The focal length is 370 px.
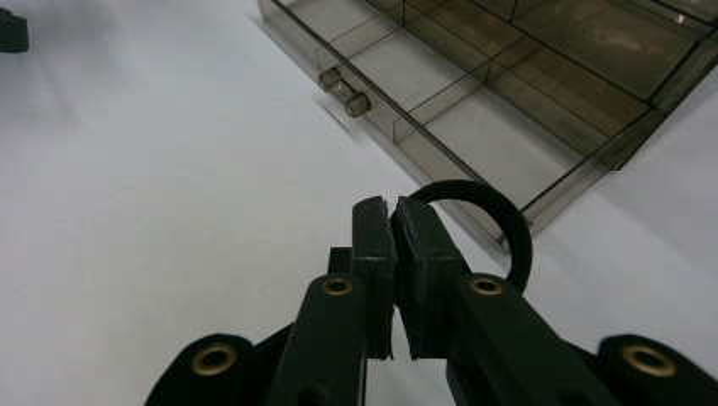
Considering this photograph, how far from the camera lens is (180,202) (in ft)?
0.606

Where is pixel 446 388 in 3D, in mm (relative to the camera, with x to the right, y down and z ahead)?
(32, 68, 135)

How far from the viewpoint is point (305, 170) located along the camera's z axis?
0.623 ft

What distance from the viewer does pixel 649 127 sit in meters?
0.151

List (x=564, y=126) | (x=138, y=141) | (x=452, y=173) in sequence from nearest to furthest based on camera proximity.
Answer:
(x=452, y=173) → (x=564, y=126) → (x=138, y=141)

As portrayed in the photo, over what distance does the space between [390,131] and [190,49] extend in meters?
0.159

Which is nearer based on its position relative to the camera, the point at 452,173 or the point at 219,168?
the point at 452,173

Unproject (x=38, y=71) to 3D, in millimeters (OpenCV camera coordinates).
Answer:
(-218, -89, 249)

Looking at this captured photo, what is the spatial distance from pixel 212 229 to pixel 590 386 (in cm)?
16.3

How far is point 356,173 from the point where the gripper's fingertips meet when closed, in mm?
78

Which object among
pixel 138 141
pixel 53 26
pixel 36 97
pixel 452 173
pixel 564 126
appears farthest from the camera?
pixel 53 26

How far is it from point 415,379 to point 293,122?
0.144m

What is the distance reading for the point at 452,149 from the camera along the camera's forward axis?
190 millimetres

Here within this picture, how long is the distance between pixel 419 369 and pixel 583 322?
67 millimetres

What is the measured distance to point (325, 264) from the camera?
162 millimetres

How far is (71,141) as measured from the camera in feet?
0.698

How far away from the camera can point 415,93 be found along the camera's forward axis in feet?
0.697

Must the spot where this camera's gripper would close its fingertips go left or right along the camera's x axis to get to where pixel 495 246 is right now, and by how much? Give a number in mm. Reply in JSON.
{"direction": "right", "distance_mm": 51}

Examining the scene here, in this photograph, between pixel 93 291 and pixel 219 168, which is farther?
pixel 219 168

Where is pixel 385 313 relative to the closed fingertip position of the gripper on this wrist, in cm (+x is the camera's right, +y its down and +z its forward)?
(-0.3, 1.6, -3.7)

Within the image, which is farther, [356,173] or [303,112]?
[303,112]

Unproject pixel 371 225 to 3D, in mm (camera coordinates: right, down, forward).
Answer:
(3, 6, 87)

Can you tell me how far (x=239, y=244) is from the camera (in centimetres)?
17.0

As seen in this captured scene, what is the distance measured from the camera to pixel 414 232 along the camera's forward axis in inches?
3.20

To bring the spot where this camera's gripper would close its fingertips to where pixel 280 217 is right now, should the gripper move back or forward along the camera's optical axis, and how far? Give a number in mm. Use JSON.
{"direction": "forward", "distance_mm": 64}

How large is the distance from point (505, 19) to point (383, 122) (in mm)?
78

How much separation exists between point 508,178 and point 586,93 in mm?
50
